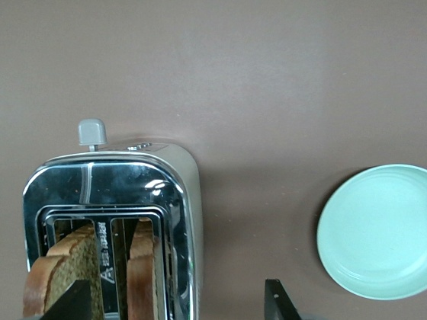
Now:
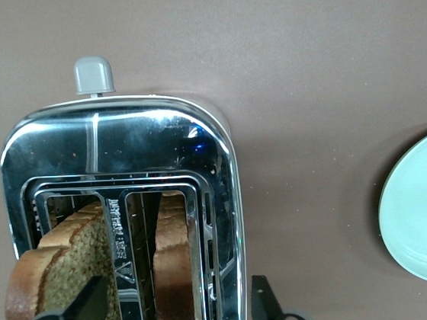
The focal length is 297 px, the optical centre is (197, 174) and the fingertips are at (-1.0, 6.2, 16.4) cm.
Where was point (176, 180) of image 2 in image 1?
[146, 210]
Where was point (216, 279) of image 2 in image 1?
[173, 282]
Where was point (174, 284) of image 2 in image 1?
[140, 280]
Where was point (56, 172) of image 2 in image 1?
[62, 202]
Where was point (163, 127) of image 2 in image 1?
[138, 174]
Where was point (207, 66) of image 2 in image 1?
[181, 118]
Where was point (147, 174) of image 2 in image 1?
[126, 205]
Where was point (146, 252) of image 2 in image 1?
[124, 262]
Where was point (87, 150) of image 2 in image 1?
[85, 188]
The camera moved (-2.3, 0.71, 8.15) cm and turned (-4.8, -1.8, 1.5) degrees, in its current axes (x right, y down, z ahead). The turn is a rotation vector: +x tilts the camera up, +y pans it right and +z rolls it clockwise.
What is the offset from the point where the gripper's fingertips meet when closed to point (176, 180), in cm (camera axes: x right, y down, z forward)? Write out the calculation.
Match in image 1: (146, 210)
Lens distortion: small, but the shift is too small to rely on once the turn is undone
Depth ~ 17.3 cm
Right of the camera = (x - centre x) * depth / focal length = (176 - 197) * 17.3 / 297 = -1.2 cm
Down from the camera = (y - centre y) * depth / focal length = (180 - 174) * 17.3 / 297 = 0.3 cm
Offset = (right, down, depth) - fingertips = (-1.2, 0.3, 17.3) - (-1.0, 6.2, 16.4) = (-0.2, -5.9, 0.9) cm
Between the fingers? no
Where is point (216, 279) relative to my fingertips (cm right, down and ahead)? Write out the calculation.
Match in image 1: (173, 282)
Lens distortion: small
Without the rotation = (173, 282) rotated by (4.8, 1.8, -1.5) degrees = (185, 255)
Disparity in x = 185 - 216 = -31 px
Pixels from centre = 185 - 197 = -12 px
Depth = (focal length * move right - pixels from centre * move ahead) / disparity = (297 * (-2.3) - (-12) * 8.15) / (-31) = (-683.1 - (-97.8)) / (-31) = -585.3 / (-31) = 18.9 cm
Right of the camera = (x - centre x) * depth / focal length = (216 - 197) * 18.9 / 297 = 1.2 cm
Down from the camera = (y - centre y) * depth / focal length = (279 - 174) * 18.9 / 297 = 6.7 cm
Offset = (right, down, depth) - fingertips = (1.2, 6.7, 18.9) - (-1.0, 6.2, 16.4) = (2.2, 0.5, 2.5) cm
Between the fingers? no
